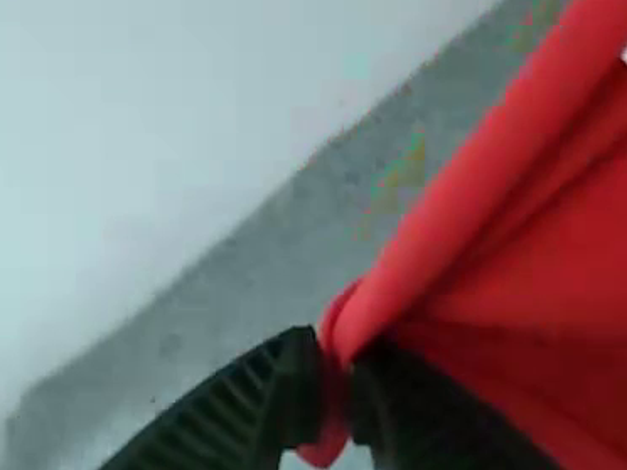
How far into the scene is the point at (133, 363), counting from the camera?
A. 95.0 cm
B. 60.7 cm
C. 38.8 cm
B
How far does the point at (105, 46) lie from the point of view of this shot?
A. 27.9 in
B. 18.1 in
B
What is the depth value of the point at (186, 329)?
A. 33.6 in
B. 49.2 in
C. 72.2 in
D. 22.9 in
D
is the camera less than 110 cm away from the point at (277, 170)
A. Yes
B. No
A
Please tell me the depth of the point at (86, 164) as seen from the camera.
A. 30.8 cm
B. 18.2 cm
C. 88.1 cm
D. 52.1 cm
D
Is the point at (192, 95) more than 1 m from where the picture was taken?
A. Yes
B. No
B
